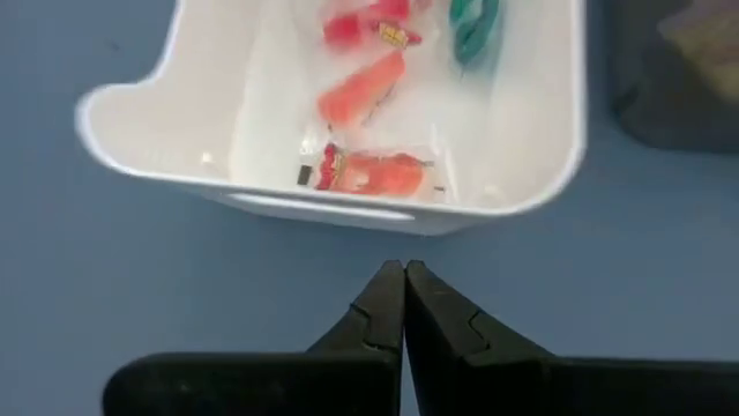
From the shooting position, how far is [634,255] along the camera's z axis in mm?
167

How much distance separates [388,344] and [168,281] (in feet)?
0.496

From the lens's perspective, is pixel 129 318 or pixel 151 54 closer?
pixel 129 318

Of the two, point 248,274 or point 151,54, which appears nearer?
point 248,274

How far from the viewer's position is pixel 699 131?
0.542 ft

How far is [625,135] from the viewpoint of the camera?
180 mm

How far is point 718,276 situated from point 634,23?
125mm

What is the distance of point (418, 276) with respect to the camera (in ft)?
0.303

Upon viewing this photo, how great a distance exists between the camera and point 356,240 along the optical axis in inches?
6.88

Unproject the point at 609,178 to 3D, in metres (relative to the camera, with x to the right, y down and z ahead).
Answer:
(0.111, -0.016, 0.176)

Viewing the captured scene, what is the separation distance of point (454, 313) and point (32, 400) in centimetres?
19.9

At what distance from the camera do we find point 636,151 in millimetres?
178

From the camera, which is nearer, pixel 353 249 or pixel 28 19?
pixel 353 249

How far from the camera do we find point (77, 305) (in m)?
0.174

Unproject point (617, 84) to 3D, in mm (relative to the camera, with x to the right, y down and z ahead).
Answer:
(116, -61, 178)

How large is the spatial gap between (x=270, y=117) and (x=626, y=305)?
18.4 cm

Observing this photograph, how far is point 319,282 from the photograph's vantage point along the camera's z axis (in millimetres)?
171
